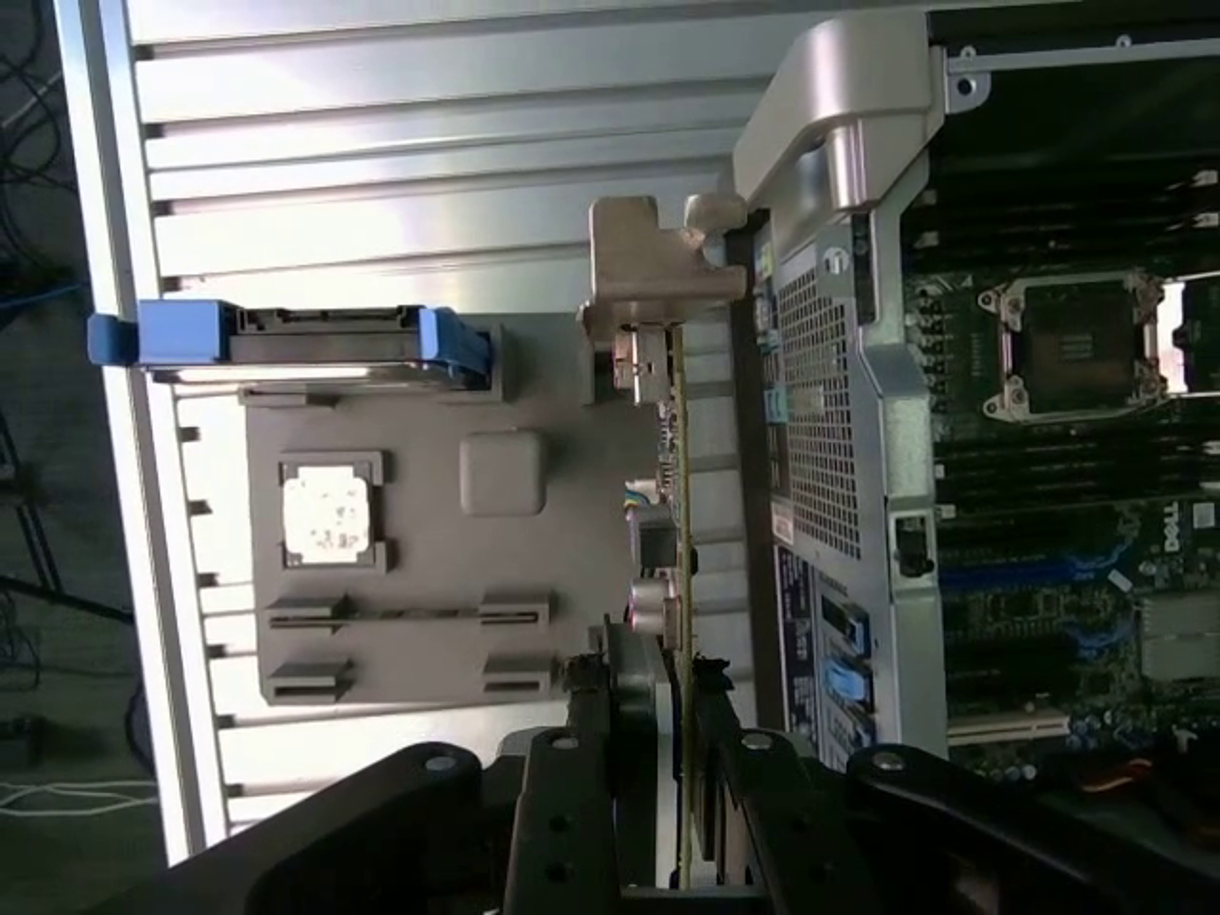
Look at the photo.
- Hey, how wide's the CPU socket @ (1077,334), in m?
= 0.081
